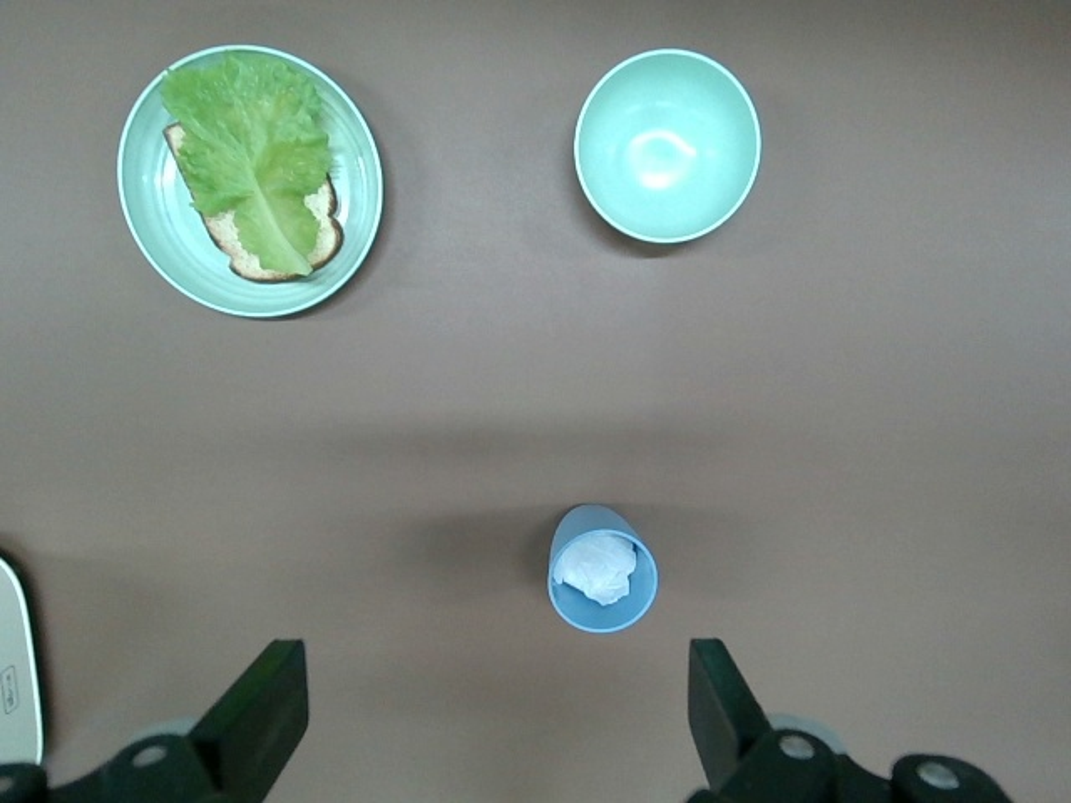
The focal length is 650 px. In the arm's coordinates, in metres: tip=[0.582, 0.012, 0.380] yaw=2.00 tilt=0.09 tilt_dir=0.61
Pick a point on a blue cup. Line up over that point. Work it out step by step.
Blue cup: at (589, 519)
Where the gripper would land: (520, 399)
Offset right in the picture ~ 0.053 m
Offset up in the picture ~ -0.089 m
Picture right, in the arm's axes = (cos(yaw), sin(yaw)) = (cos(2.00), sin(2.00)) = (-0.416, 0.909)
Picture up, in the arm's axes = (-sin(yaw), cos(yaw)) = (-0.909, -0.416)
Move = offset right * picture right + offset up * picture up = 0.053 * (-0.416, 0.909) + (-0.089) * (-0.909, -0.416) = (0.059, 0.085) m
Target = tip + move = (0.582, 0.012) + (0.059, 0.085) = (0.641, 0.097) m
Distance to move = sqrt(0.059**2 + 0.085**2) = 0.103 m
Already lined up (within 0.02 m)? 0.103 >= 0.02, so no
